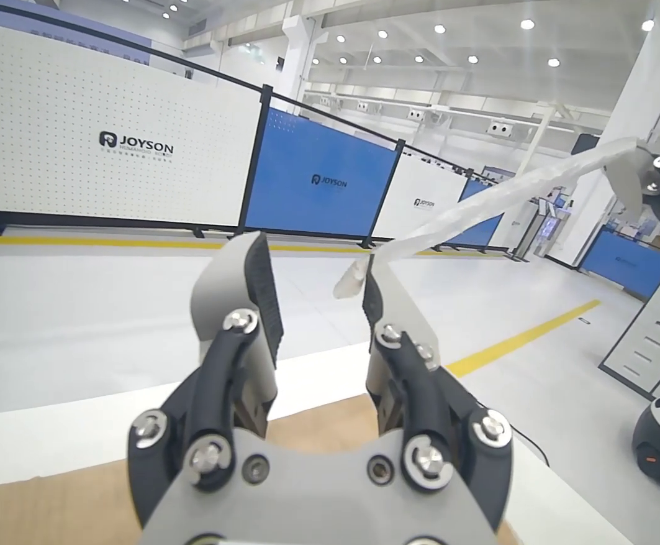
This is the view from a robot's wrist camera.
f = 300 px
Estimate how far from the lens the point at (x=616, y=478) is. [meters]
around 1.333 meters
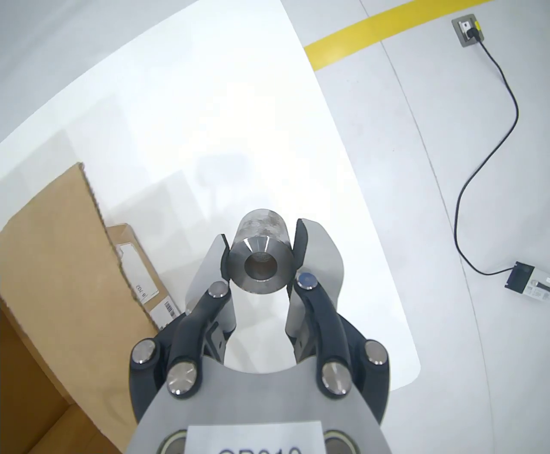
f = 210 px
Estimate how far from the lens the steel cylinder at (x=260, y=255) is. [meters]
around 0.108 meters
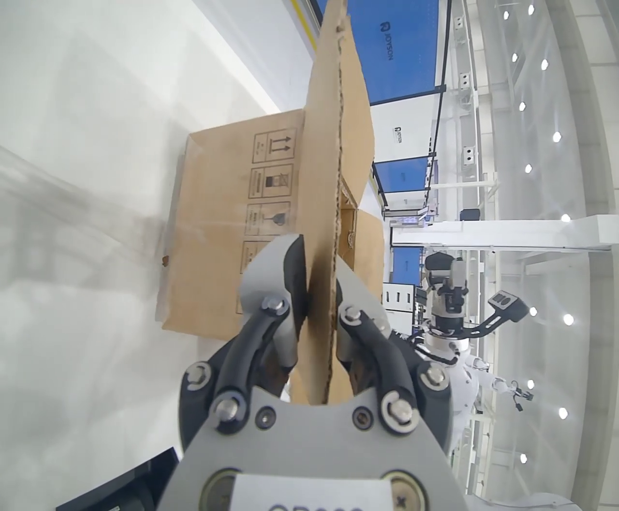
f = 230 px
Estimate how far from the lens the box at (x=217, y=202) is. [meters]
around 0.249 meters
